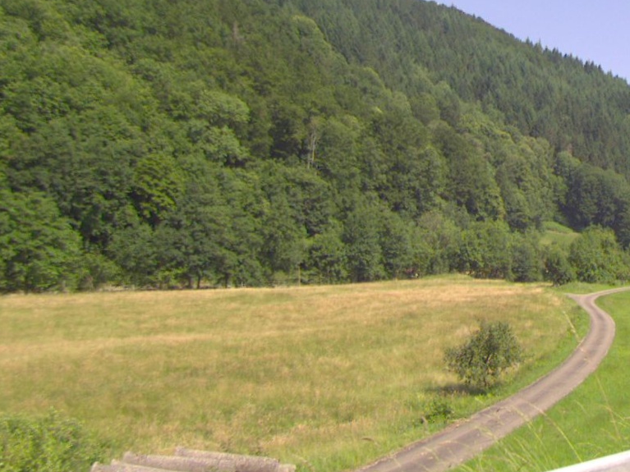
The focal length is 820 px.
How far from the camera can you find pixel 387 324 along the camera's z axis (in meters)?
78.5

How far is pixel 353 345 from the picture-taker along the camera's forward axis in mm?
66107

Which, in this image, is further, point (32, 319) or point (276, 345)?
point (32, 319)

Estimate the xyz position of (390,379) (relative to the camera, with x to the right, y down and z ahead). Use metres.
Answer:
(5.18, 9.31, 55.21)

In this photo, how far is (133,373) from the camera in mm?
51948

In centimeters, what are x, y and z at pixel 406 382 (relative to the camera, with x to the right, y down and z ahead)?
(611, 937, 5430)

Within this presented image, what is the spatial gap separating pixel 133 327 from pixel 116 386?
29.9 metres

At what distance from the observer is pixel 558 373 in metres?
55.2

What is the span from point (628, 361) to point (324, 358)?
23.5 metres

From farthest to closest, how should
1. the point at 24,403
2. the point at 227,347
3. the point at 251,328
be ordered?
the point at 251,328 > the point at 227,347 > the point at 24,403

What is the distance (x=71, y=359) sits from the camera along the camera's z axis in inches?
2157

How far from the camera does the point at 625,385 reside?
162 ft

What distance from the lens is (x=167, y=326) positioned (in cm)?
8063

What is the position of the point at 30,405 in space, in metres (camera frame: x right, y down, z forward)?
(-13.69, 8.14, 44.70)

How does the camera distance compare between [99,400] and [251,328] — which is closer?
[99,400]

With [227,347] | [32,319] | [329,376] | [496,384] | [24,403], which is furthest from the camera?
[32,319]

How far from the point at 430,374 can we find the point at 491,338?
828cm

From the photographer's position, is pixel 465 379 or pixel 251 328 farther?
pixel 251 328

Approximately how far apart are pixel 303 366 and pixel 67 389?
1544 cm

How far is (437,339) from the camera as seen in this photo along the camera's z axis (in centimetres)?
7196

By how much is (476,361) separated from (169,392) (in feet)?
57.9

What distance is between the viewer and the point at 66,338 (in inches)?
2807

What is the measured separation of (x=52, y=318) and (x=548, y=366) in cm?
4944
